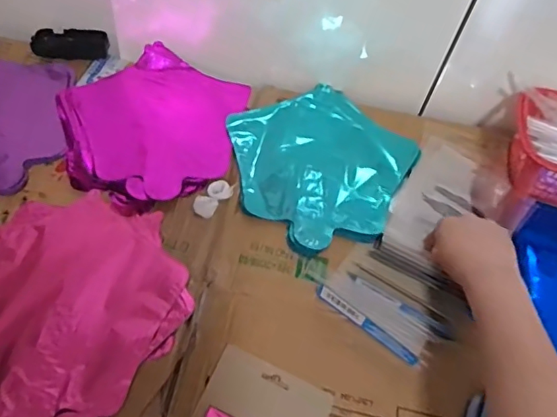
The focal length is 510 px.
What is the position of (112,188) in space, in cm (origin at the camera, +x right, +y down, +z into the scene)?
(-20.2, -2.4, 59.8)

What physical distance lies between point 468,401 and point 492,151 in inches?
13.82

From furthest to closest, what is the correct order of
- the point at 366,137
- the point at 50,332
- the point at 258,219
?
1. the point at 366,137
2. the point at 258,219
3. the point at 50,332

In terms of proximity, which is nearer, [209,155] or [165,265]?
[165,265]

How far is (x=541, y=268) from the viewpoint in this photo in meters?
0.623

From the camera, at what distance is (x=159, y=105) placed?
0.696 m

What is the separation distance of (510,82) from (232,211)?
412 millimetres

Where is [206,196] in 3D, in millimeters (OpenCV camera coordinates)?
(-89, -15, 608)

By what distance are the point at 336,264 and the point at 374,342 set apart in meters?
0.090

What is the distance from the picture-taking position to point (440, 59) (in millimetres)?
694

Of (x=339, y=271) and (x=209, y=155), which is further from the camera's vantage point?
(x=209, y=155)

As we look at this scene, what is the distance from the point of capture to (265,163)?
64.4 cm

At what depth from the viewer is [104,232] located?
0.565 meters

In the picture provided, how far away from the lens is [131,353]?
1.635 feet

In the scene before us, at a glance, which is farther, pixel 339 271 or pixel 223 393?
pixel 339 271

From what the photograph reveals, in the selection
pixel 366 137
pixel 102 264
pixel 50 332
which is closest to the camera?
pixel 50 332

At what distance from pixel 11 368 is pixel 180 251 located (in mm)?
204

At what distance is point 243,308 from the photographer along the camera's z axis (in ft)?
1.789

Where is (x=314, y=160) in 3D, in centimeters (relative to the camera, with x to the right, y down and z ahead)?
(4.4, -6.3, 66.0)

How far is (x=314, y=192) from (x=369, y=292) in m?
0.137

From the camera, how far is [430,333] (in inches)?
21.81

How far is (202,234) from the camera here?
23.12 inches

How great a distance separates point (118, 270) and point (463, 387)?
36.4 centimetres
